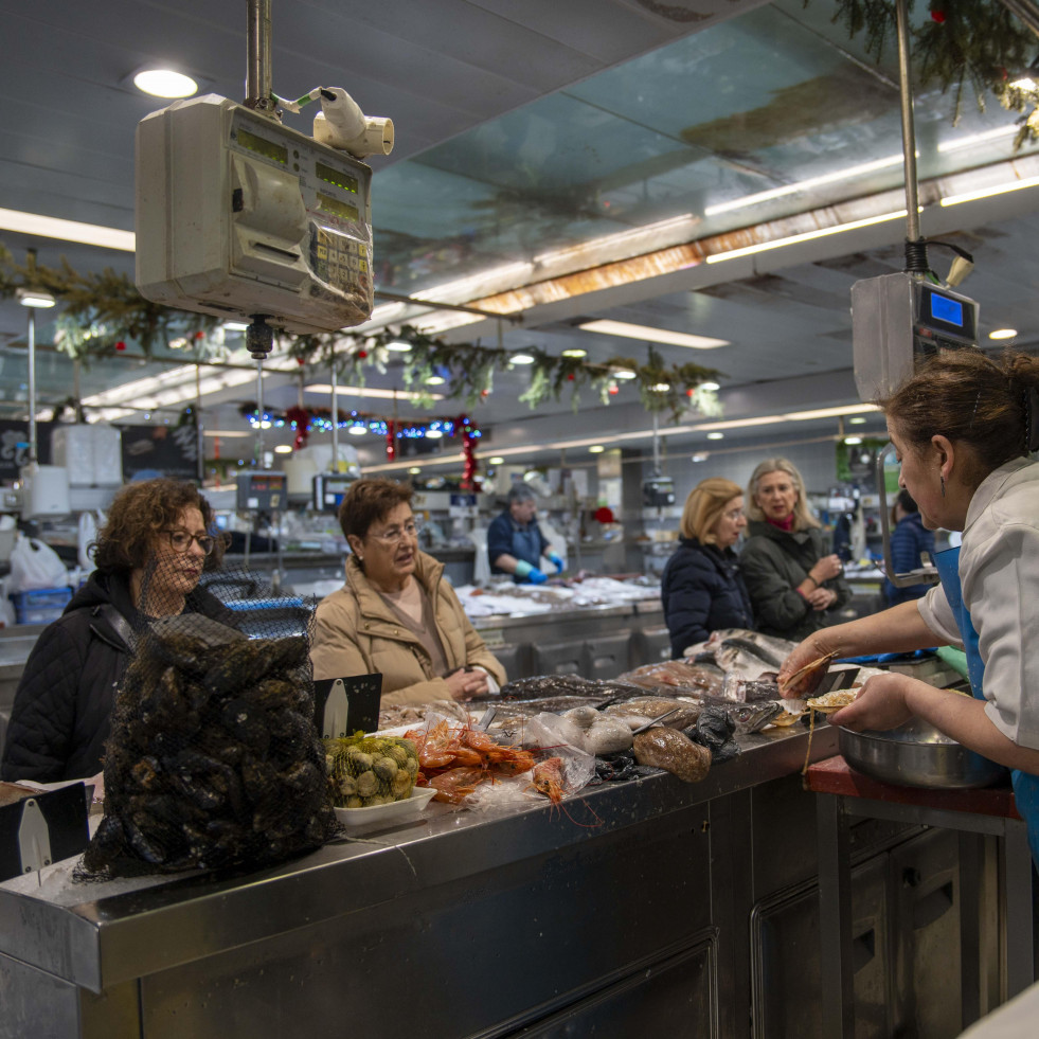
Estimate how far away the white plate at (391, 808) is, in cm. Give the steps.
Endpoints: (337, 819), (436, 793)
Physical span ≈ 17.9 cm
Span in pixels = √((436 − 337)² + (819 − 793)²) = 102 px
Focal length ≈ 950 px
Distance from the camera = focal length × physical span ÷ span in pixels = 950 × 17.9 ÷ 102 = 166.7 cm
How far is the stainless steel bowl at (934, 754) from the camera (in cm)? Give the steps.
Endpoints: (840, 754), (1007, 769)
Physical span ≈ 36.7 cm
Span in pixels = √((1007 − 840)² + (769 − 754)²) = 168 px
Distance from the camera = focal length × physical span ÷ span in pixels = 950 × 36.7 ÷ 168 = 207.5 cm
